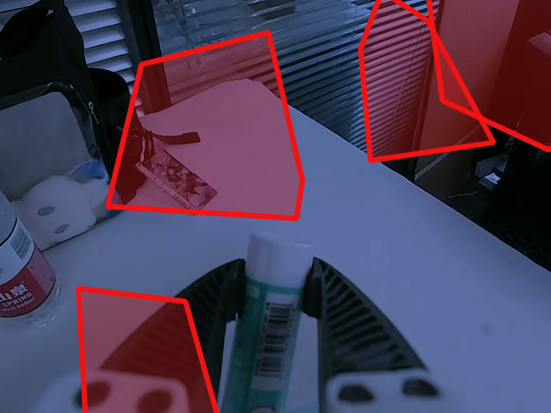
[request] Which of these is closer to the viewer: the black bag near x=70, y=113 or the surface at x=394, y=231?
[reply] the black bag near x=70, y=113
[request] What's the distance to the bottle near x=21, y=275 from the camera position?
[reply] 0.338 m
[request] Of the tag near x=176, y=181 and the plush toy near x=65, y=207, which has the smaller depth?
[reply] the plush toy
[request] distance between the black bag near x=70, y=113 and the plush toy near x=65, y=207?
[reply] 0.103 m
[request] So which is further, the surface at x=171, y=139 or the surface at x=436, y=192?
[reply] the surface at x=436, y=192
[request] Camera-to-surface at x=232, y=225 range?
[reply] 0.487 m
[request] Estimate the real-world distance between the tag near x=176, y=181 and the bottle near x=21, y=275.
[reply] 0.215 m
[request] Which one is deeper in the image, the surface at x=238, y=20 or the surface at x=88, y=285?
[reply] the surface at x=238, y=20
